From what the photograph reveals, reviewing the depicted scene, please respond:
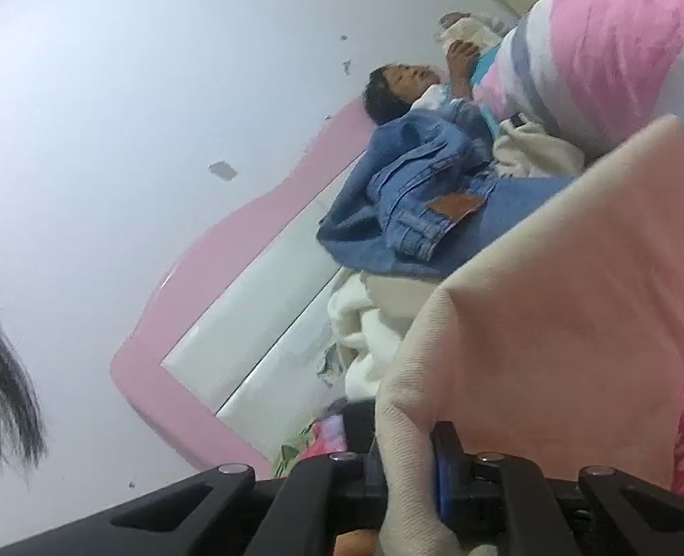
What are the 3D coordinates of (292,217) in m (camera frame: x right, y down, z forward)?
(-0.149, -0.183, 1.501)

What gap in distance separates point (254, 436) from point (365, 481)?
4.033 feet

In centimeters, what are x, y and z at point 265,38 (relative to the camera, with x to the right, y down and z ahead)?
(-31.0, -90.2, 173.4)

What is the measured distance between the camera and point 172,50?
1.615 meters

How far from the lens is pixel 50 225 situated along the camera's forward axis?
4.369ft

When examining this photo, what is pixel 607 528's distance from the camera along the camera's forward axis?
6.4 centimetres

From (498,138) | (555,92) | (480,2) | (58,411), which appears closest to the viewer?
(555,92)

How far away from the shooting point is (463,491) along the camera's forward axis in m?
0.092

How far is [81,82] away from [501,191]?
1.555 metres

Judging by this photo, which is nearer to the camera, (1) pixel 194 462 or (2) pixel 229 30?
(1) pixel 194 462

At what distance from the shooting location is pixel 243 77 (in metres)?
1.659

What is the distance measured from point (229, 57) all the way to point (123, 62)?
39.1cm

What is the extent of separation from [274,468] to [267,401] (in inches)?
7.69

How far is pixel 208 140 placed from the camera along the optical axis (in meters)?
1.552

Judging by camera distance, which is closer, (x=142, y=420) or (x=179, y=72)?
(x=142, y=420)

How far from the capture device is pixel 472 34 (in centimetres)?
120.0

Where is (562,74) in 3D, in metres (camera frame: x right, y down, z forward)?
(0.225, -0.222, 0.465)

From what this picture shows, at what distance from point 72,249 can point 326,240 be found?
3.599ft

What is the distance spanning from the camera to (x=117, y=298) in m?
1.331

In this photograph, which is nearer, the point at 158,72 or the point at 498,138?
the point at 498,138

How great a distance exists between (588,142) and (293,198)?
1090 millimetres

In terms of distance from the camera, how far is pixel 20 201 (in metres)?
1.323

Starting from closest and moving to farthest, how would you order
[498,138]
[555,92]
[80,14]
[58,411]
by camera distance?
1. [555,92]
2. [498,138]
3. [58,411]
4. [80,14]
